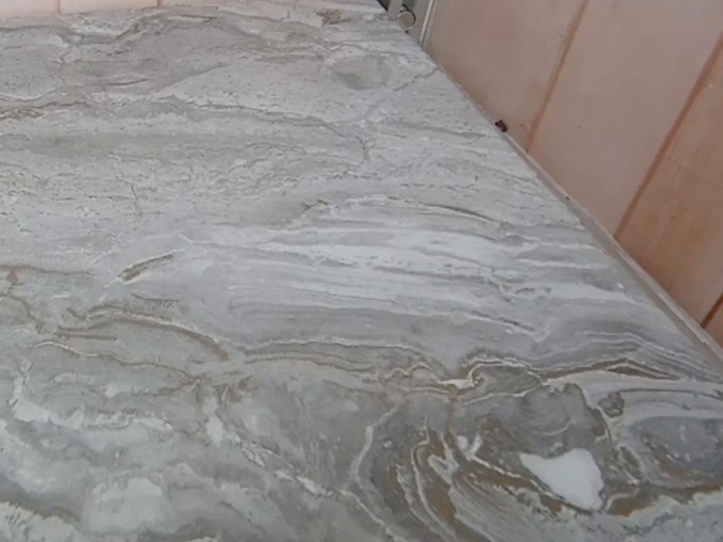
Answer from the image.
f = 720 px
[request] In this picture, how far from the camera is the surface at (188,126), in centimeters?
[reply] 34.7 centimetres
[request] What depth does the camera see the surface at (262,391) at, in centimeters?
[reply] 24.5 centimetres
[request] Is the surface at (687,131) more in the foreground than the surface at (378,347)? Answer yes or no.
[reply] no
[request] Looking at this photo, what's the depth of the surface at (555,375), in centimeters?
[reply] 28.1 centimetres
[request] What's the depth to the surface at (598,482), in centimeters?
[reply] 25.3 centimetres
